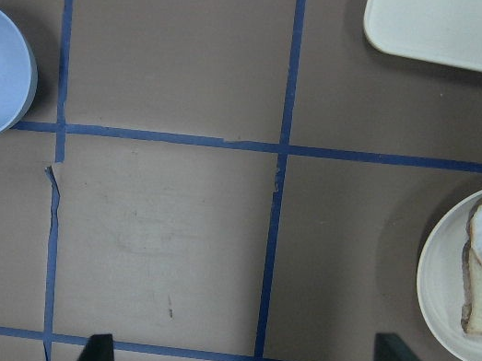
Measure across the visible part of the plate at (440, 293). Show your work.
True span ≈ 16.0 cm
Edge pixels: (458, 204), (458, 356)
Apparent span = 356 - 204 = 152 px
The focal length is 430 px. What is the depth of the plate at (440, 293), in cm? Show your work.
Depth = focal length * true span / apparent span = 430 * 16.0 / 152 = 45.3 cm
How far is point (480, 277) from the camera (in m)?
0.436
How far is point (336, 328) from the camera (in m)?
0.474
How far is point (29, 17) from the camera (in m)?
0.454
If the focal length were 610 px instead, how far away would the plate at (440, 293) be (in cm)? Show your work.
Depth = focal length * true span / apparent span = 610 * 16.0 / 152 = 64.2 cm
